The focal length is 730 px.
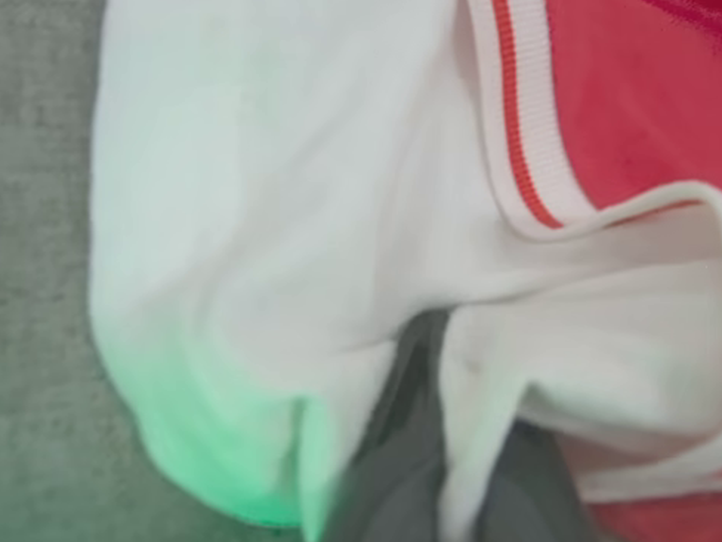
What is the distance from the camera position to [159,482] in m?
0.082

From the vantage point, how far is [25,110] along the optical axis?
0.089m

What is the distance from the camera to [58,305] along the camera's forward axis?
0.084 meters

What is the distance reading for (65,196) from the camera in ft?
0.289

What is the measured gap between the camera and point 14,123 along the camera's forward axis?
88 millimetres

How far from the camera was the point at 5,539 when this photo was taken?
2.99 inches

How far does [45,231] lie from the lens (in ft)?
0.282
